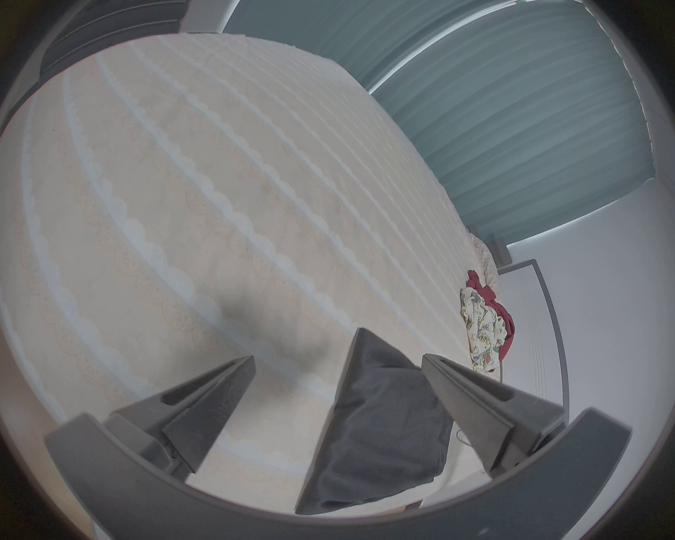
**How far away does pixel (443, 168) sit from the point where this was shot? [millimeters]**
about 1189 mm

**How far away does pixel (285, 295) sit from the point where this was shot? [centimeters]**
about 16.6 cm

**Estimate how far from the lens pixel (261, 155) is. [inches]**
about 7.6 in

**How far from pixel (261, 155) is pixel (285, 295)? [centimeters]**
about 17.5 cm

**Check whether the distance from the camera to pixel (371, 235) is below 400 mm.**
yes

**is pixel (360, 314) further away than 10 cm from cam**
yes

